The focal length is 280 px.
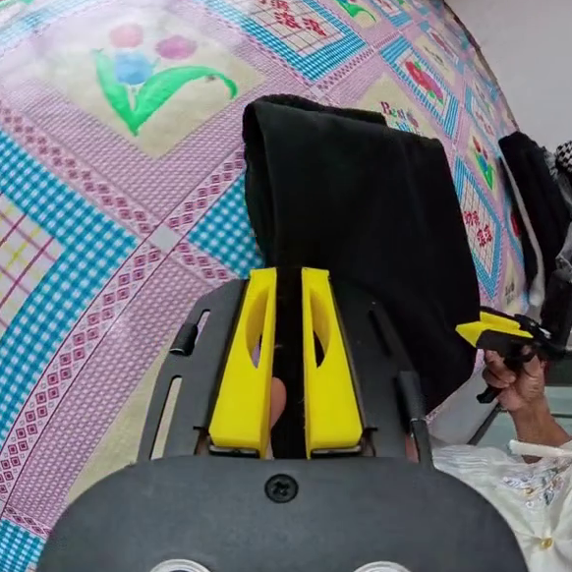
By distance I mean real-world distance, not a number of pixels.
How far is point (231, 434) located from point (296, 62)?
1.315 feet

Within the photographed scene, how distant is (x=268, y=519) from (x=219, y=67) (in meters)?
0.341

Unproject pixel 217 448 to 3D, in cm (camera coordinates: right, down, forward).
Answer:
(-1.8, 4.2, 6.3)

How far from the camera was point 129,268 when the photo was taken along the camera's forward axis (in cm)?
17.9

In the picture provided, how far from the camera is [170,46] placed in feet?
0.678

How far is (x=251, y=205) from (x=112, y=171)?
0.115 m

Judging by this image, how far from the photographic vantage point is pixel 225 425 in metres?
0.066

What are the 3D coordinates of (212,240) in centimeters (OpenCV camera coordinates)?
(-5.8, -3.6, 21.4)

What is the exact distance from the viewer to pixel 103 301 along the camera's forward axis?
16.9cm

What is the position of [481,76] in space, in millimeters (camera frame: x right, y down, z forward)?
(884, -944, 838)

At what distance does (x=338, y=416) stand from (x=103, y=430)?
0.597ft

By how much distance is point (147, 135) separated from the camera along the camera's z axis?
0.633 ft

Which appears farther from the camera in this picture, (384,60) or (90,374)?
(384,60)

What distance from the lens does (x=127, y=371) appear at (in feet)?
0.563

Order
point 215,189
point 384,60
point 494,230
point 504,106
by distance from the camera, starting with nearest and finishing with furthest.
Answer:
point 215,189 → point 384,60 → point 494,230 → point 504,106

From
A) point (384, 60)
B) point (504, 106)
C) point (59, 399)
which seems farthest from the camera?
point (504, 106)

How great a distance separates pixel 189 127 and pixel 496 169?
0.877m

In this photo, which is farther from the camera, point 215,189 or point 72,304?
point 215,189

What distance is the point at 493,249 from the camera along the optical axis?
21.34 inches

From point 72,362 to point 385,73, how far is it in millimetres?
608

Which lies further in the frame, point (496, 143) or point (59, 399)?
point (496, 143)

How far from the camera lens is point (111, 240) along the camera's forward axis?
174 mm

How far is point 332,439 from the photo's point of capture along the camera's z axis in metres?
0.063
